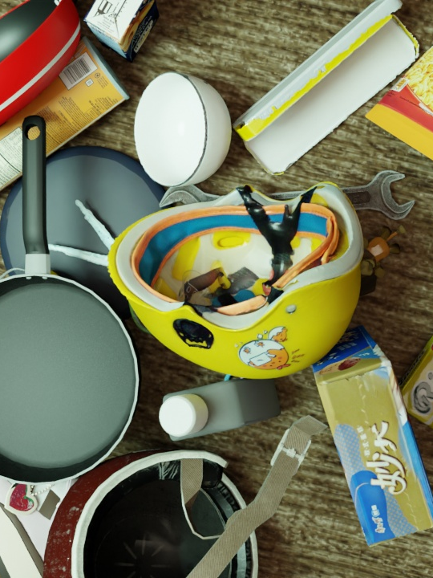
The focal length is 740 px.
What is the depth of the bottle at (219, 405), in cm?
73.2
